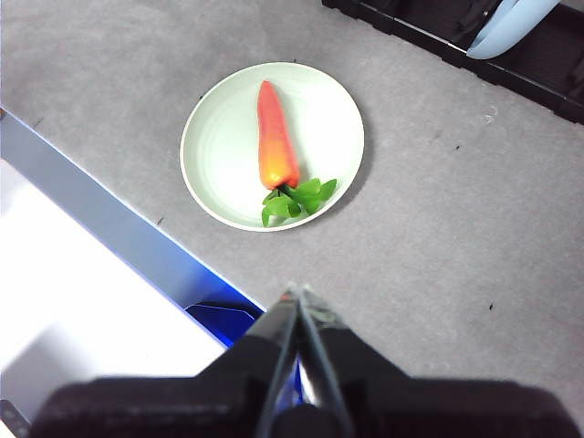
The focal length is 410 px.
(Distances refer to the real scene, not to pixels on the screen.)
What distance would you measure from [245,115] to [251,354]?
16.71 inches

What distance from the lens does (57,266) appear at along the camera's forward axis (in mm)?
445

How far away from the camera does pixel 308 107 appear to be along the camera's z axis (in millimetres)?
470

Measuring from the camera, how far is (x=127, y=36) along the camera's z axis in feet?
1.77

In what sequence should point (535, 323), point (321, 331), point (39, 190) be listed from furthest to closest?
point (39, 190) → point (535, 323) → point (321, 331)

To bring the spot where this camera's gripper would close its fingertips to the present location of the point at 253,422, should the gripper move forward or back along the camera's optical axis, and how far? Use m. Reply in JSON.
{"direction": "back", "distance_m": 0.071}

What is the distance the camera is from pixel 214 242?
44.0 cm

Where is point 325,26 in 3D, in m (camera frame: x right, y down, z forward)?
(0.032, -0.235, 0.506)

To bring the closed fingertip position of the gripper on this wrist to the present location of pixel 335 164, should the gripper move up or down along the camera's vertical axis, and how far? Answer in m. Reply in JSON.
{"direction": "up", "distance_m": 0.083}

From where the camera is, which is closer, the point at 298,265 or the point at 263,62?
the point at 298,265

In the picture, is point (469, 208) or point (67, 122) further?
point (67, 122)

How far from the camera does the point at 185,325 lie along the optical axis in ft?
1.35

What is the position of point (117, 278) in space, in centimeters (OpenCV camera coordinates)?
(-19.1, 6.4, 43.4)

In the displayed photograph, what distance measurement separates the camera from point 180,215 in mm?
454

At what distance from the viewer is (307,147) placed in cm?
45.9

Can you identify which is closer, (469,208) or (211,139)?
(469,208)

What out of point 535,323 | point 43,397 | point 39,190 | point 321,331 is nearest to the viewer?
point 321,331

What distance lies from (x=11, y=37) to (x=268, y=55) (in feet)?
1.21

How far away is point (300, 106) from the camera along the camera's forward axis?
0.47m

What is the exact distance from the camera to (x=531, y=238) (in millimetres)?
397

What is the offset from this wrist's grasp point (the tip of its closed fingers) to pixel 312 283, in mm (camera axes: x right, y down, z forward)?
(13, 40, 280)

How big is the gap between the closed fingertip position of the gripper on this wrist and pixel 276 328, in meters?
0.03

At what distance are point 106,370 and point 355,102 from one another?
38.4 cm

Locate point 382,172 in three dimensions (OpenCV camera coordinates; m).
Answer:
(0.089, -0.049, 0.439)

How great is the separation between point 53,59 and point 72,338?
1.200 feet

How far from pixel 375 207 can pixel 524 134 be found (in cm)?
17.2

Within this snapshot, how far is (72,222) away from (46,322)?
11.0 centimetres
